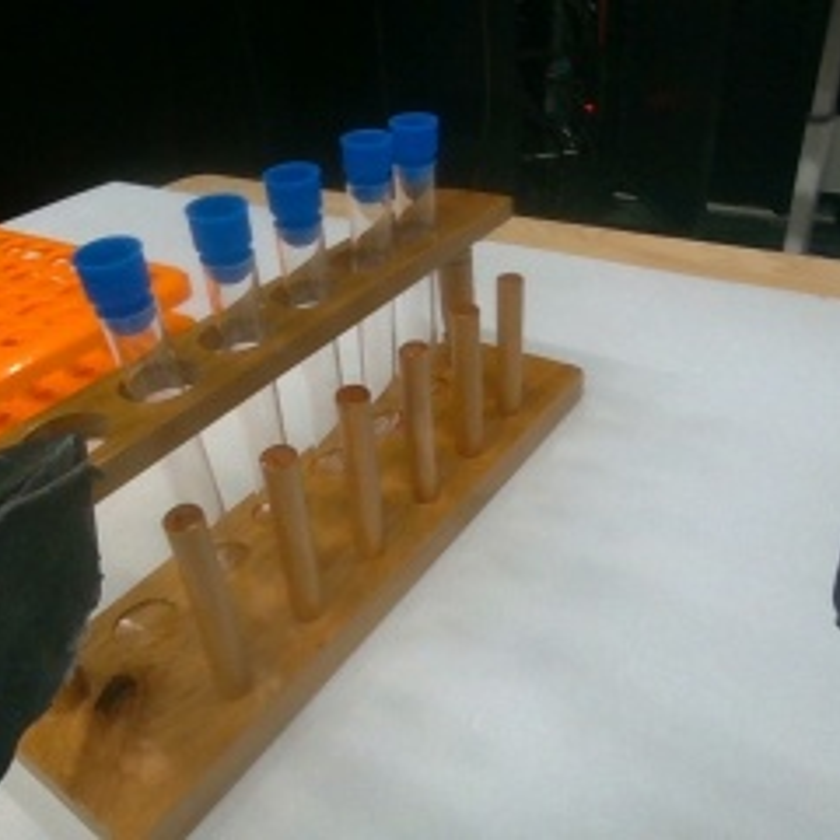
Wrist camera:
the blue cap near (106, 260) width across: 15 mm
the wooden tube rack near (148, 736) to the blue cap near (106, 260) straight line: 120 mm
